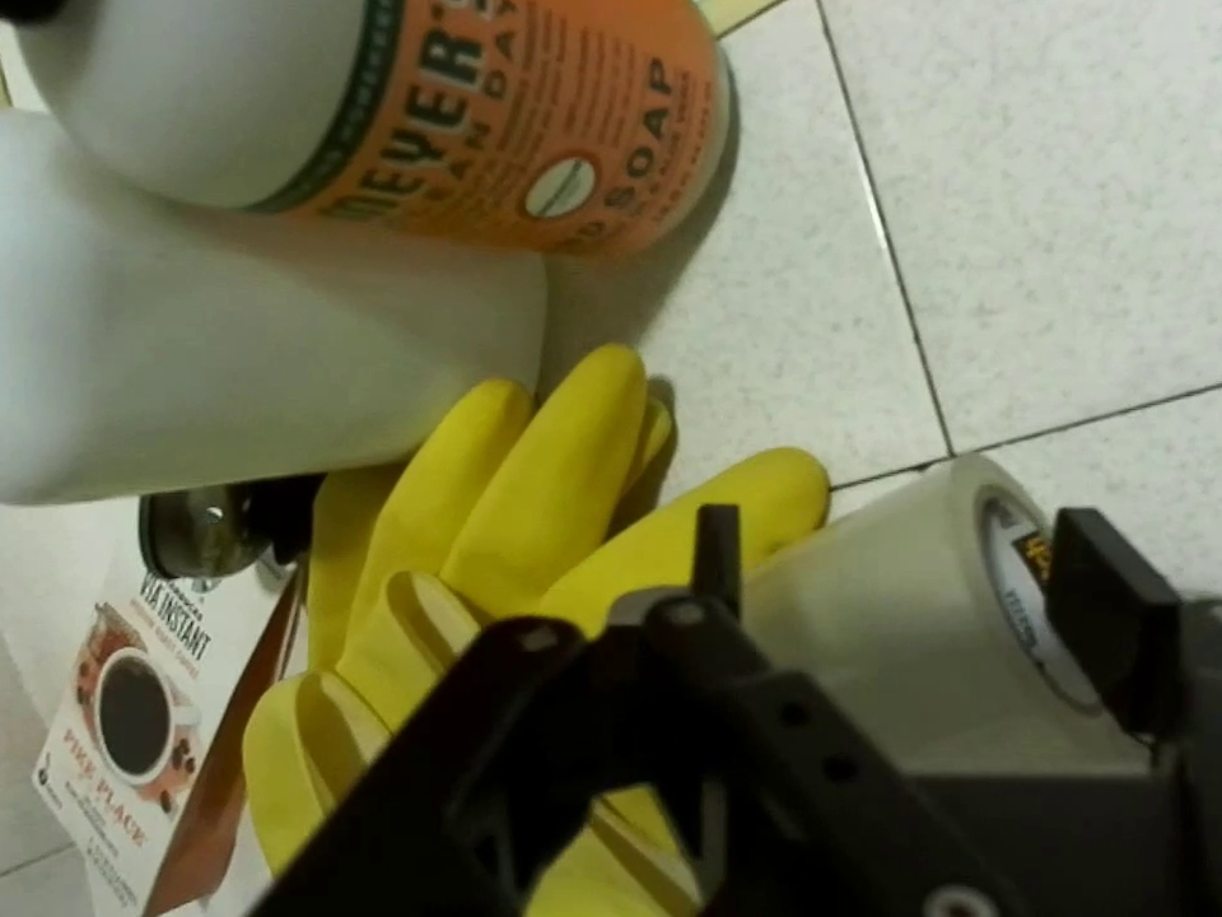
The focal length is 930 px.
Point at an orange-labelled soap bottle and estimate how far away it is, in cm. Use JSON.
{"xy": [499, 115], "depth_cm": 15.5}
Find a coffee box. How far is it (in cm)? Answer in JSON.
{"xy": [135, 712], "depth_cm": 34.1}
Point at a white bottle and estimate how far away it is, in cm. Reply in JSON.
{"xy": [195, 333], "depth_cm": 16.5}
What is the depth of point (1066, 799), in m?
0.093
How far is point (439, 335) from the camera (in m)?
0.211
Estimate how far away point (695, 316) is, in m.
0.229
